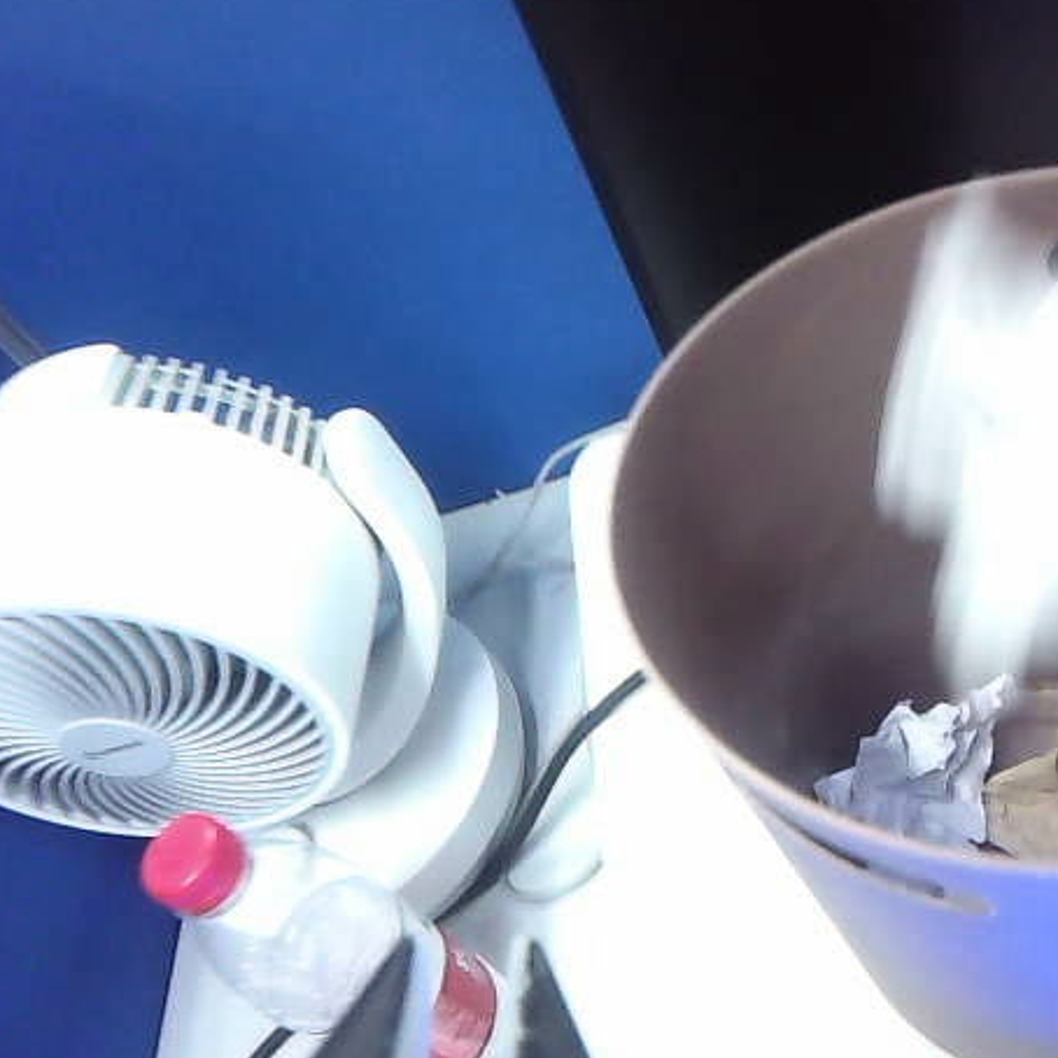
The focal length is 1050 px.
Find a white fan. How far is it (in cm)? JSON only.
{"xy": [159, 621], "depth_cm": 40.5}
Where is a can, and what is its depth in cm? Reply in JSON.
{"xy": [739, 551], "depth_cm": 35.3}
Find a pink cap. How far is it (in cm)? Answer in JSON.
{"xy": [194, 865], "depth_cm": 36.9}
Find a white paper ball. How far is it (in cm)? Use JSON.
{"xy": [924, 770], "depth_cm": 40.1}
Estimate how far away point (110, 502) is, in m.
0.43
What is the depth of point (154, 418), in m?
0.46
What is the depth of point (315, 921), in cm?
40.1
